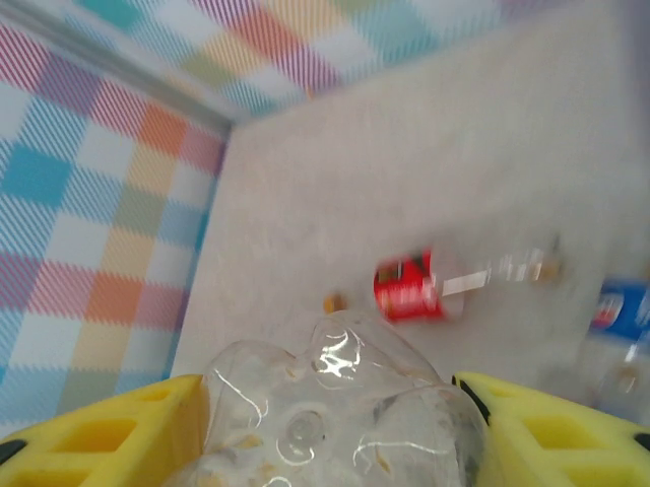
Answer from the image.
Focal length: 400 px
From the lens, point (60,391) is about 67.5 cm away.
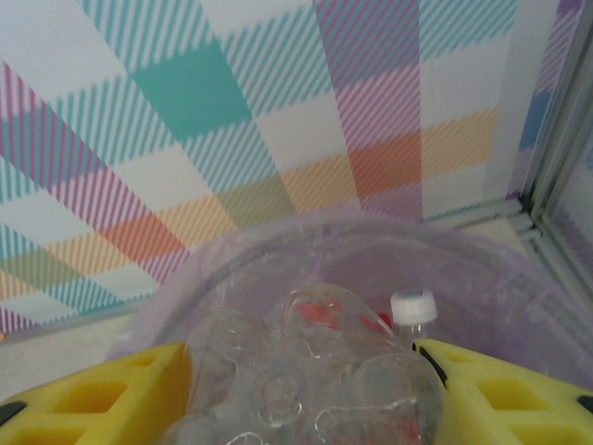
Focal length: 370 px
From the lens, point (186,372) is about 9.1 cm away.
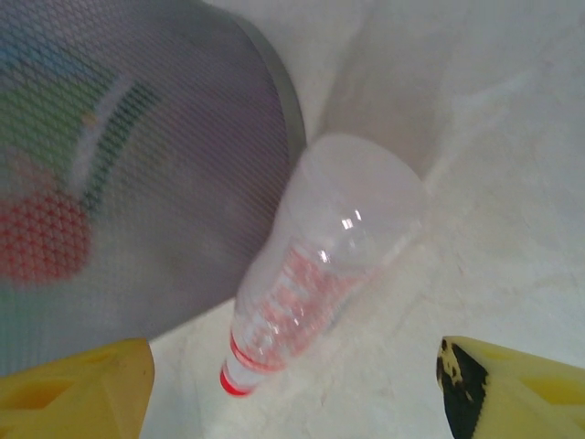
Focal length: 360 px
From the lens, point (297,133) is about 20.5 cm away.
